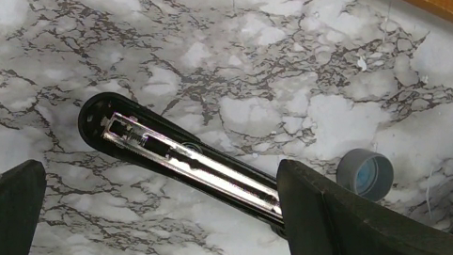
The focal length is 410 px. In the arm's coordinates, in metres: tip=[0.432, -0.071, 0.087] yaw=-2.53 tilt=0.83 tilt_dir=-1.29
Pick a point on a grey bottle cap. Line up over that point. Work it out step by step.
Grey bottle cap: at (365, 171)
Where the gripper would land: (129, 144)
Error right in the image: about 0.150 m
Error up in the image: about -0.026 m
Image right, in the arm's axes = (cos(yaw), sin(yaw)) = (cos(-2.53), sin(-2.53)) = (-0.819, -0.574)
Image up, in the arm's axes = (-sin(yaw), cos(yaw)) = (0.574, -0.819)
Move = error right * image right + error up * image up = 0.150 * (-0.819, -0.574) + (-0.026) * (0.574, -0.819) = (-0.138, -0.065) m
New position = tip + move = (0.432, -0.071) + (-0.138, -0.065) = (0.294, -0.136) m
Length of the move = sqrt((-0.138)^2 + (-0.065)^2) = 0.153 m
Already lined up (within 0.02 m)? 0.153 >= 0.02, so no
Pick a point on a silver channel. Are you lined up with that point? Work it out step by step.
Silver channel: at (249, 192)
Where the gripper would land: (129, 144)
Error right in the image: about 0.062 m
Error up in the image: about -0.028 m
Image right, in the arm's axes = (cos(yaw), sin(yaw)) = (cos(-2.53), sin(-2.53)) = (-0.819, -0.574)
Image up, in the arm's axes = (-sin(yaw), cos(yaw)) = (0.574, -0.819)
Move = error right * image right + error up * image up = 0.062 * (-0.819, -0.574) + (-0.028) * (0.574, -0.819) = (-0.067, -0.013) m
New position = tip + move = (0.432, -0.071) + (-0.067, -0.013) = (0.365, -0.084) m
Length of the move = sqrt((-0.067)^2 + (-0.013)^2) = 0.068 m
Lined up (within 0.02 m)? 0.068 >= 0.02, so no
